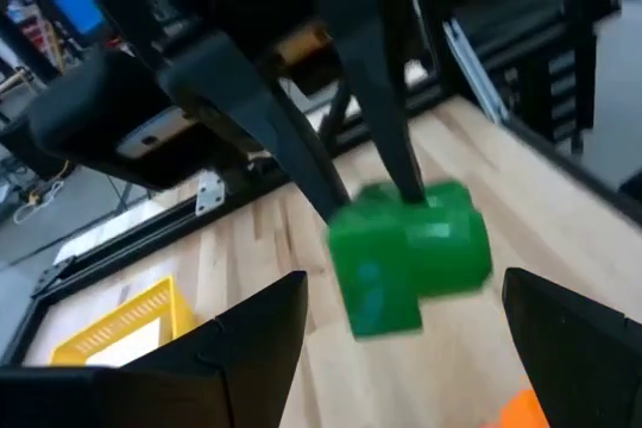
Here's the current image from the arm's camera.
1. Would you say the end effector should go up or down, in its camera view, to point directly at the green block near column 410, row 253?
up
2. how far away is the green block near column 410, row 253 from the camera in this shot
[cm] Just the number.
9.4
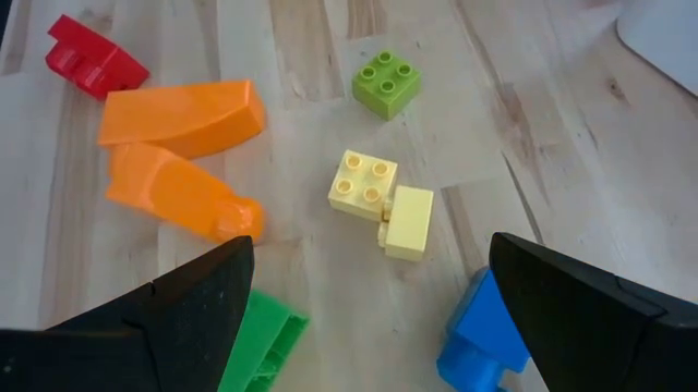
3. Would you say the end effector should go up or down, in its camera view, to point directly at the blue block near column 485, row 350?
down
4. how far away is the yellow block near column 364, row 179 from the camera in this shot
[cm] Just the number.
20.0
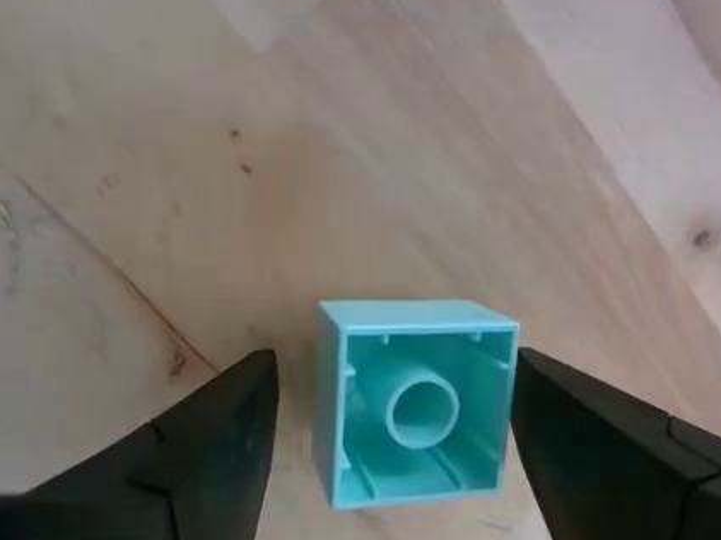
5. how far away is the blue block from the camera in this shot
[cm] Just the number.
10.4
